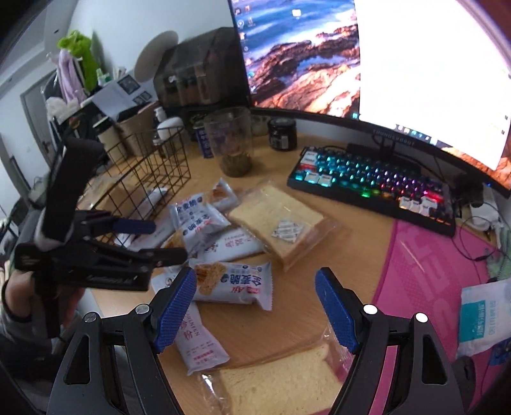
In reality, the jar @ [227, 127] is 7.7 cm wide.
